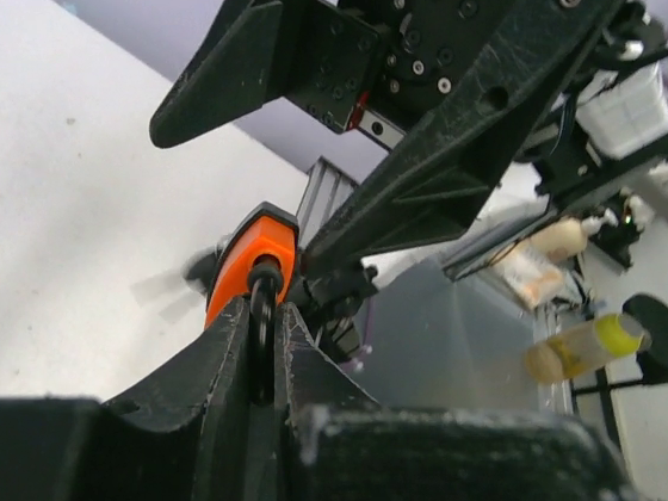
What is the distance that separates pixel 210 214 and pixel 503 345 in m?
0.553

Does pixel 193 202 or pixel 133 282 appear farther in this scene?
pixel 193 202

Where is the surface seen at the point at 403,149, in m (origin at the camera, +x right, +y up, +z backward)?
(0.022, 0.032, -0.167)

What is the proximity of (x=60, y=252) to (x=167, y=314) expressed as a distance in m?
0.131

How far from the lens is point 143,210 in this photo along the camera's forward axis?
0.608 m

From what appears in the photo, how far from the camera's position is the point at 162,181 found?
0.648 meters

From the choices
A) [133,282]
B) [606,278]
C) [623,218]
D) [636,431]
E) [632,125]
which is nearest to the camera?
[632,125]

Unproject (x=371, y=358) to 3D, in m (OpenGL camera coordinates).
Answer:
(0.049, -0.146, -0.708)

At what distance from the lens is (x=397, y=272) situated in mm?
561

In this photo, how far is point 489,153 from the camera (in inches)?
7.50

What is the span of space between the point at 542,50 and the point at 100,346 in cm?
47.2

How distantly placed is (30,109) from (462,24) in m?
0.574

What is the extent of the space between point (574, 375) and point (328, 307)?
21.87 inches

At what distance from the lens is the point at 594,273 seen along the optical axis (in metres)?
2.983

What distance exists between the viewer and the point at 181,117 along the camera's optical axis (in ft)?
0.647

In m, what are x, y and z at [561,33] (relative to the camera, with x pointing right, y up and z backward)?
(0.065, 0.062, -0.155)

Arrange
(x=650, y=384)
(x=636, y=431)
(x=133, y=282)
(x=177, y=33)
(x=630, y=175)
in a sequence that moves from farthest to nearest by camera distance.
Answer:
(x=636, y=431)
(x=650, y=384)
(x=177, y=33)
(x=133, y=282)
(x=630, y=175)

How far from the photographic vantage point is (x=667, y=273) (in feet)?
8.677

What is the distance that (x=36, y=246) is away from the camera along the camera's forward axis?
1.653 feet

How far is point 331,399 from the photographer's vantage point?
0.079m

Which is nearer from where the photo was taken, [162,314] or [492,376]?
[162,314]

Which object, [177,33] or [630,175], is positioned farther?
[177,33]

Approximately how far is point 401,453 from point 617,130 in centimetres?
48.4
